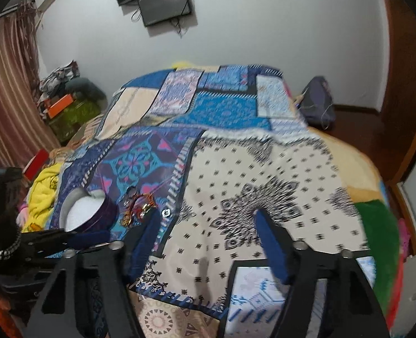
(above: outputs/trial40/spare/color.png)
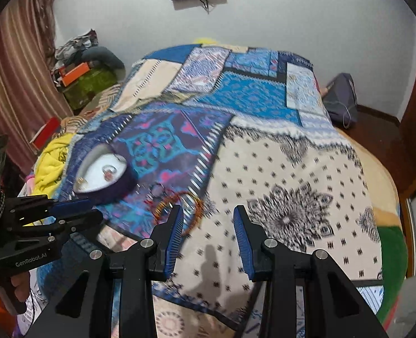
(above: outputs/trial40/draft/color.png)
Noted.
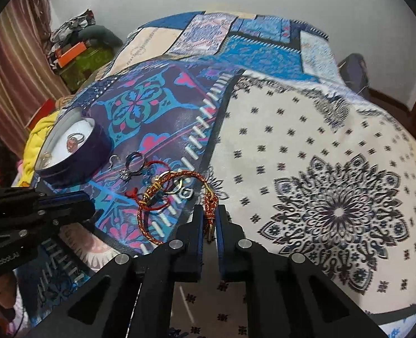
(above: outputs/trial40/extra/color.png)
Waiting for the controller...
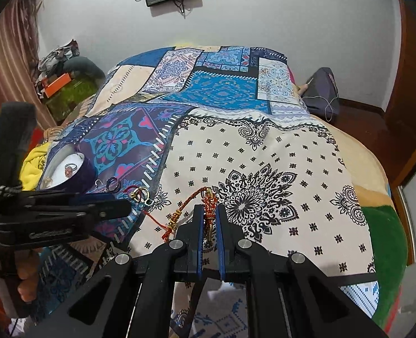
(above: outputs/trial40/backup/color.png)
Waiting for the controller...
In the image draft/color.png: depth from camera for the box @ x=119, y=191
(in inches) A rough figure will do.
Roughly 9in.

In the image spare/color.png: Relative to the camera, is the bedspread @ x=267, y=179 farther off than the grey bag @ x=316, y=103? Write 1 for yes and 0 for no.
0

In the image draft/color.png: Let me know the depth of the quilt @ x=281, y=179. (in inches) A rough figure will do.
Roughly 8in.

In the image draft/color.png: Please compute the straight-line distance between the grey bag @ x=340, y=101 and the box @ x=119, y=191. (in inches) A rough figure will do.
Roughly 55in.

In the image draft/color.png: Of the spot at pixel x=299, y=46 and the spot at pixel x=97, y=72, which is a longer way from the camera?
The spot at pixel x=97, y=72.

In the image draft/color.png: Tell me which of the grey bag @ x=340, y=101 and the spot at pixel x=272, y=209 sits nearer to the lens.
The spot at pixel x=272, y=209.

